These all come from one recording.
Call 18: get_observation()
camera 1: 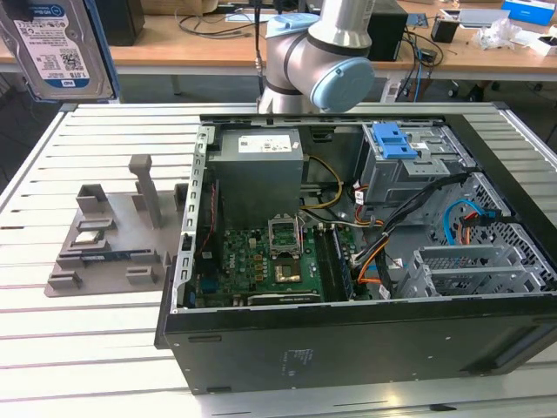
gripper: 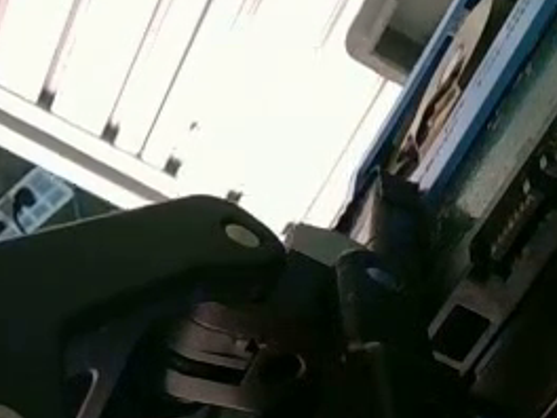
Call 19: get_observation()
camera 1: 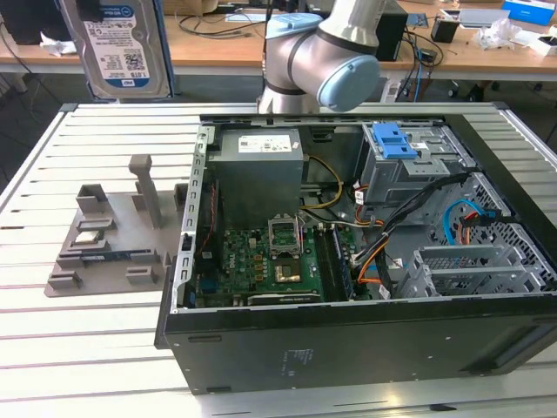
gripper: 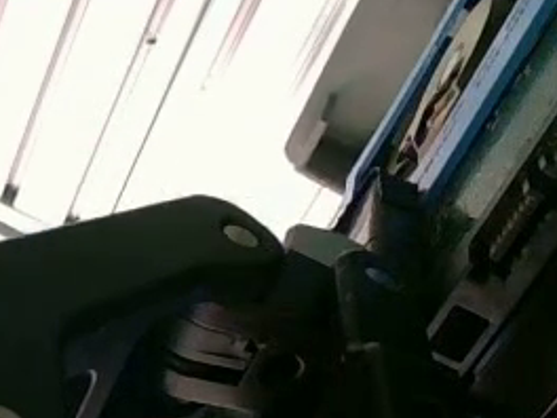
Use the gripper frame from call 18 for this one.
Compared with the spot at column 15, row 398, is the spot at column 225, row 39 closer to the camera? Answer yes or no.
No.
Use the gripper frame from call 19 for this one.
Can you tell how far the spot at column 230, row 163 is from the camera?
0.514 meters from the camera.
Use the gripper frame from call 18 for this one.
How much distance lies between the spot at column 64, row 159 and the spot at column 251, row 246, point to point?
approx 0.438 meters
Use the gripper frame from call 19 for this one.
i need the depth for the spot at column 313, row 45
Roughly 0.475 meters.
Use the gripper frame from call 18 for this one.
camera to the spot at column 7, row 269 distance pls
It's 0.093 meters away.
